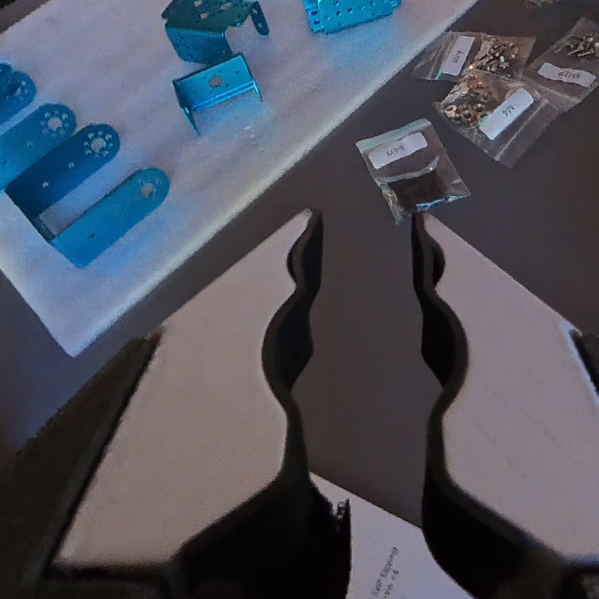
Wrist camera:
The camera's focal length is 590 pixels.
Comparing the spot at (295, 517) with the spot at (184, 200), the nearer to the camera is the spot at (295, 517).
Out of the spot at (44, 415) and the spot at (412, 397), closest to the camera is the spot at (412, 397).
Along the camera's viewing axis, the spot at (585, 105) is 28 cm out.
Along the camera's viewing axis, the spot at (55, 245) is 30 cm out.
The Euclidean distance from the spot at (184, 200) to the spot at (44, 415) measures 12 cm.
